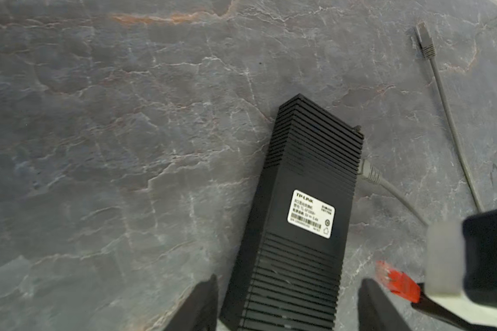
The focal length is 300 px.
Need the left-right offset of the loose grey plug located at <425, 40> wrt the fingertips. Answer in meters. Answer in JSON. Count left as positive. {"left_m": -0.177}
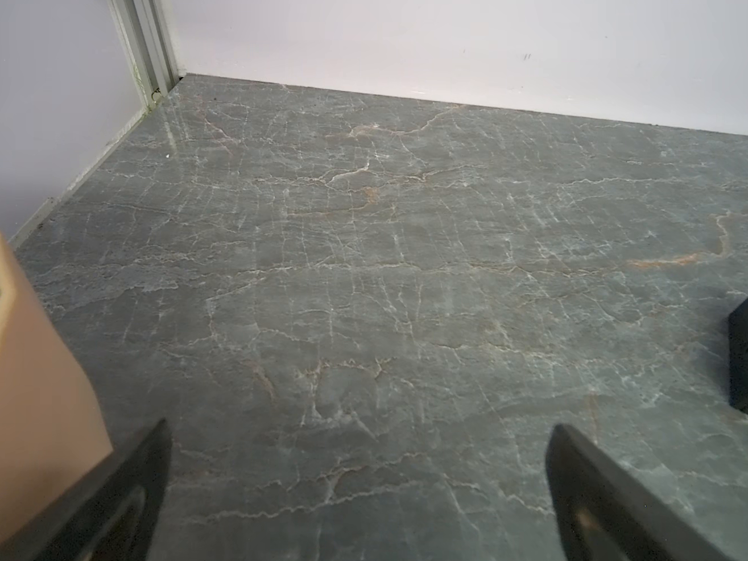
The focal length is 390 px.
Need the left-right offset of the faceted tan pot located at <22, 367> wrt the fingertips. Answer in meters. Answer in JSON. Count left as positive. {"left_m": 0.071}
